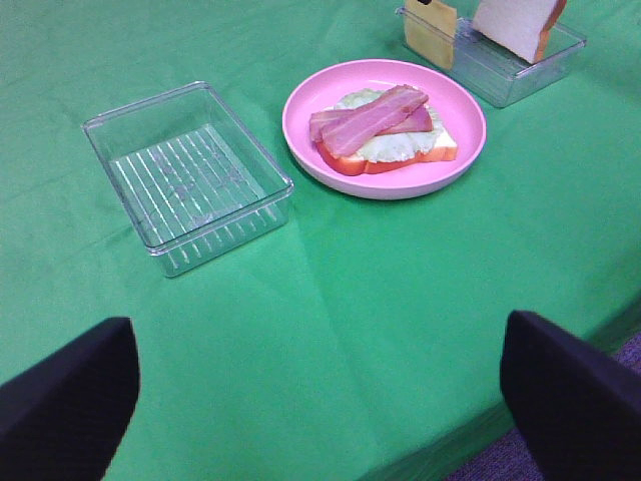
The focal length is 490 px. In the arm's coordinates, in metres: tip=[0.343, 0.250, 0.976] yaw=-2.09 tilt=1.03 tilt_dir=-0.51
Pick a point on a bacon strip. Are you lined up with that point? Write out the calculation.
Bacon strip: pixel (346, 134)
Spot straight below the gripper: below the picture
Gap right in the picture ≈ 0.030 m
Gap up in the picture ≈ 0.321 m
Picture right, in the arm's axes = (cos(yaw), sin(yaw)) = (cos(-2.09), sin(-2.09)) = (-0.496, -0.868)
Picture up, in the arm's axes = (-sin(yaw), cos(yaw)) = (0.868, -0.496)
Move = gap right × picture right + gap up × picture up = 0.030 × (-0.496, -0.868) + 0.321 × (0.868, -0.496) = (0.264, -0.185) m
New position = tip + move = (0.343, 0.250) + (0.264, -0.185) = (0.607, 0.065) m
Length of the move = √(0.264² + (-0.185)²) = 0.322 m
Lined up (within 0.02 m)? 0.322 ≥ 0.02, so no
